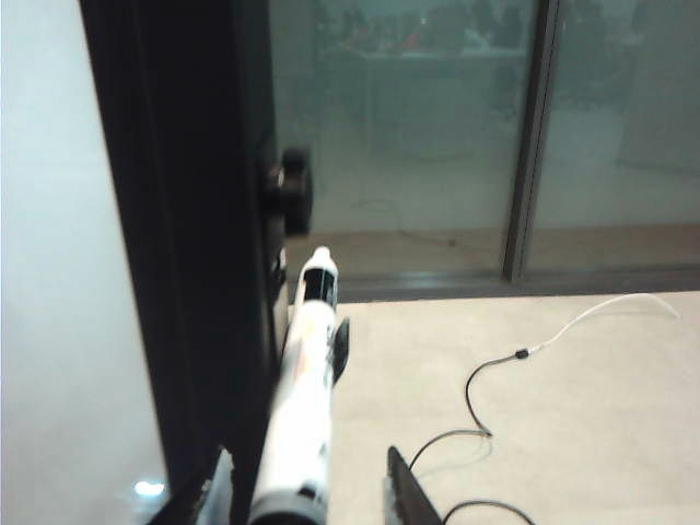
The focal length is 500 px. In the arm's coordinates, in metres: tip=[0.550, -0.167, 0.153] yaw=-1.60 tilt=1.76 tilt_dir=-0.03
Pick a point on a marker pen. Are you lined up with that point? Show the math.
Marker pen: pixel (304, 373)
Where the gripper would land if it went straight down: (311, 481)
Error right in the picture ≈ -0.005 m
Error up in the picture ≈ 0.034 m
Picture right, in the arm's axes = (cos(yaw), sin(yaw)) = (cos(-1.60), sin(-1.60)) = (-0.029, -1.000)
Picture up, in the arm's axes = (-sin(yaw), cos(yaw)) = (1.000, -0.029)
Move = error right × picture right + error up × picture up = -0.005 × (-0.029, -1.000) + 0.034 × (1.000, -0.029) = (0.034, 0.004) m
Goal = tip + move = (0.550, -0.167) + (0.034, 0.004) = (0.584, -0.163) m
Length of the move = √(0.034² + 0.004²) = 0.034 m
Lined up (within 0.02 m)? 0.034 ≥ 0.02, so no
